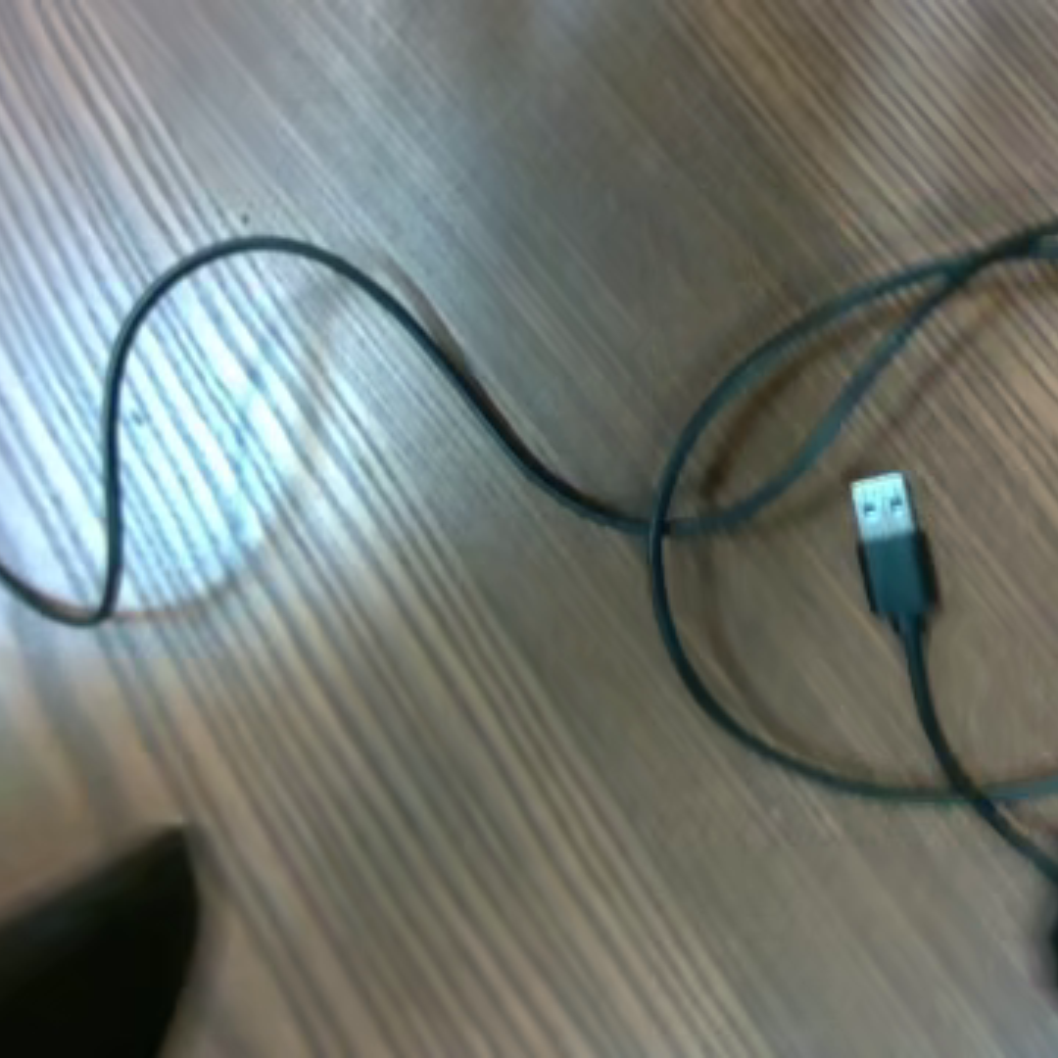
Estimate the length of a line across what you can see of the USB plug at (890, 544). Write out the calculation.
Real size ≈ 3.3 cm
Edges: (876, 476), (908, 622)
Apparent size = √((908 - 876)² + (622 - 476)²) = 149 px
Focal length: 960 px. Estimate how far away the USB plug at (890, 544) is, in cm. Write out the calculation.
Distance = focal length × real size / apparent size = 960 × 3.3 / 149 = 21.3 cm
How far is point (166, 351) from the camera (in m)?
0.26
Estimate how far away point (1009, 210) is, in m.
0.20
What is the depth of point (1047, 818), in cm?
20.9
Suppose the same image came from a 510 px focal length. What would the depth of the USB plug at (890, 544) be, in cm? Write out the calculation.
Distance = focal length × real size / apparent size = 510 × 3.3 / 149 = 11.3 cm
